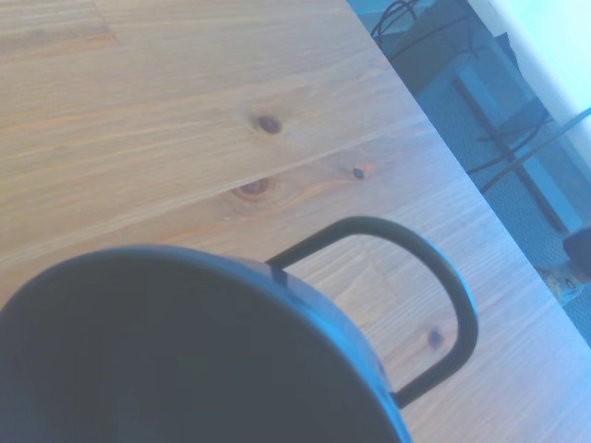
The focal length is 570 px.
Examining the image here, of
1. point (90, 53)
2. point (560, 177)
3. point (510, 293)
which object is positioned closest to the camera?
point (90, 53)

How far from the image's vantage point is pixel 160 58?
0.987 ft

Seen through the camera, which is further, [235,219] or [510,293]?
[510,293]

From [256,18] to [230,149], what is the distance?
0.10 meters

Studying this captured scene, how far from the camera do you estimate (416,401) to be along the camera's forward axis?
27.7cm

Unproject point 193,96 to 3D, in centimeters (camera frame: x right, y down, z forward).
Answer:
(-5.3, -6.8, 30.0)

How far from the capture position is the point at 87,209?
0.800ft

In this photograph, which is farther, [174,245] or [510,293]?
[510,293]

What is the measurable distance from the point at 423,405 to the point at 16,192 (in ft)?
0.68

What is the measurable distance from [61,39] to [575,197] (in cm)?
150.0

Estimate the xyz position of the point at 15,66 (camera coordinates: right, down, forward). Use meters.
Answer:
(-0.126, -0.071, 0.259)

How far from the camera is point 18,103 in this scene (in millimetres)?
251

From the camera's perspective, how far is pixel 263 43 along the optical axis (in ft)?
1.13

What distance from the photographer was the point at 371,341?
11.04 inches

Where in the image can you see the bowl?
(165, 360)

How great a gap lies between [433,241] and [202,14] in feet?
0.62

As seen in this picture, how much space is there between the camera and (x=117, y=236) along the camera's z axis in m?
0.24

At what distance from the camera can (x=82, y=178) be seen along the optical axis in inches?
9.81
